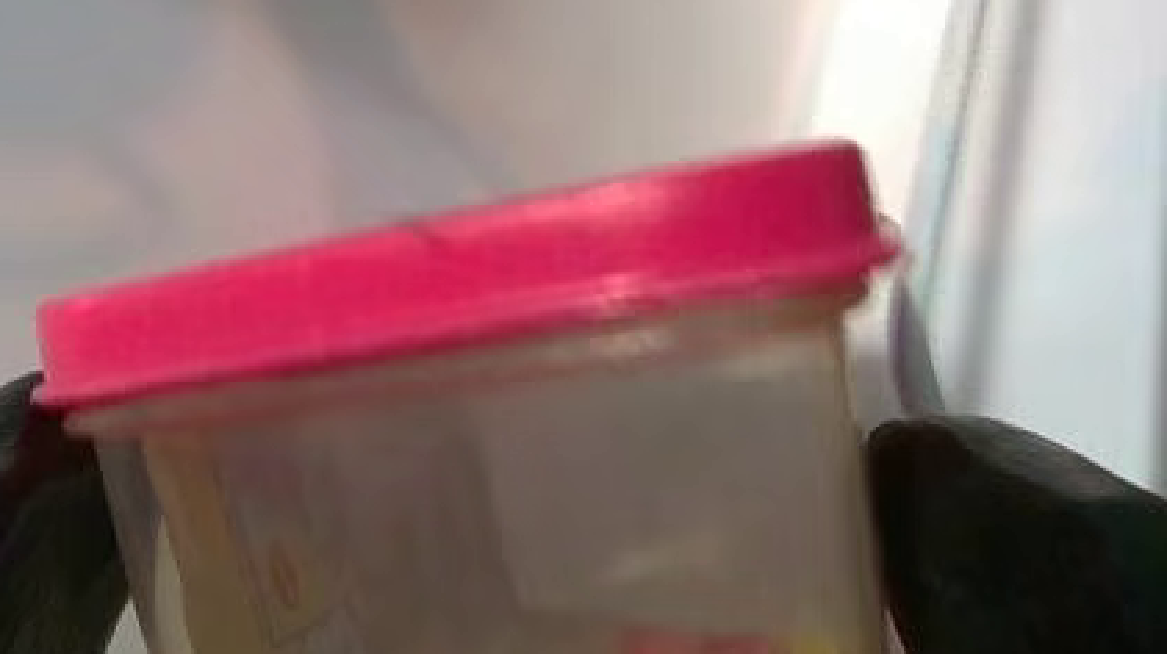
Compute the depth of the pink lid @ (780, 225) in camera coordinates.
Its depth is about 6.7 centimetres.

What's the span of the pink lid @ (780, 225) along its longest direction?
I'd say 5.6 centimetres.

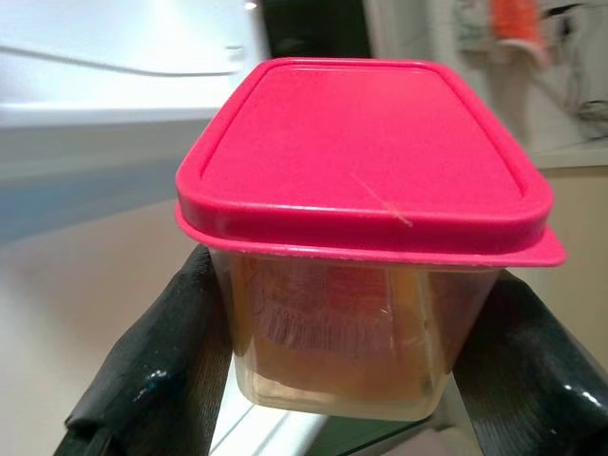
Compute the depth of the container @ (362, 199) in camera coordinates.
Its depth is about 5.9 centimetres.

